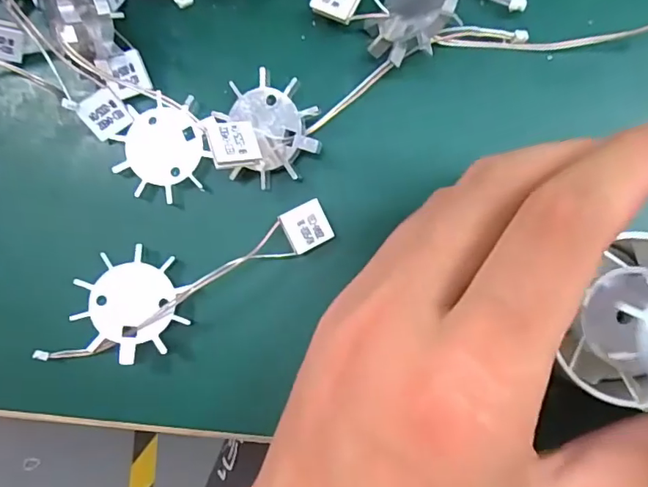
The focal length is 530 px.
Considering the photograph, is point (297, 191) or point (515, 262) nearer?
point (515, 262)

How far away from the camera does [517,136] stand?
0.669 ft

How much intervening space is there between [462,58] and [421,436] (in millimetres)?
142

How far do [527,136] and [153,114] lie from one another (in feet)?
0.46

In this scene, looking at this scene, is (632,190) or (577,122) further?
(577,122)

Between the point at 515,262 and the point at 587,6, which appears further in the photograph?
the point at 587,6

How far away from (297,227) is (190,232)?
0.04 meters

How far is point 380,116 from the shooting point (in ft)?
0.66

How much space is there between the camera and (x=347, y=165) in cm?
20.3

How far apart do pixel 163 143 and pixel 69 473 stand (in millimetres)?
624

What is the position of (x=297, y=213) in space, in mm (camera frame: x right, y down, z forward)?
(-9, -10, 188)

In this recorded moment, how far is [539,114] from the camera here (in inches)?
7.87

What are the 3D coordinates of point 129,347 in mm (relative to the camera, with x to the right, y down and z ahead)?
(-68, 36, 186)

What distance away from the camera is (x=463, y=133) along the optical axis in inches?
8.11

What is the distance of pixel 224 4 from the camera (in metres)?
0.20

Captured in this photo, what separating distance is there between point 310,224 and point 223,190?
3.7 centimetres

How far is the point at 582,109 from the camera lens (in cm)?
19.6

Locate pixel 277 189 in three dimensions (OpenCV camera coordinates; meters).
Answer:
(-0.017, -0.020, 0.201)

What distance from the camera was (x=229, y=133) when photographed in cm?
17.8

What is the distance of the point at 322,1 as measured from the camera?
0.19 meters

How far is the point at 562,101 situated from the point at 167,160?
14.7 cm
